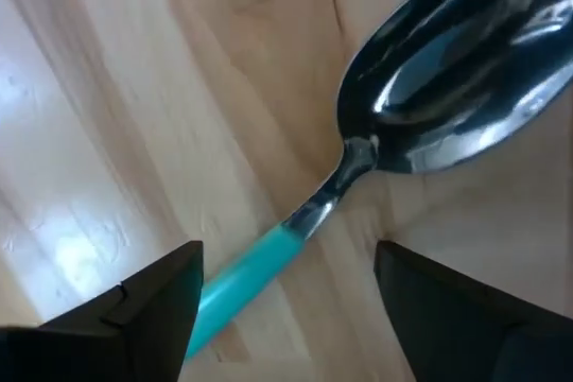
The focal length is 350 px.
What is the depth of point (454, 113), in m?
0.08
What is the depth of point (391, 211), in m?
0.10
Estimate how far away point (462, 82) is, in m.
0.07
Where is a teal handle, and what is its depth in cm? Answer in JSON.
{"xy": [240, 282], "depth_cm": 11.2}
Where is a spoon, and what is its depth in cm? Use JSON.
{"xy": [466, 64], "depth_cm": 7.3}
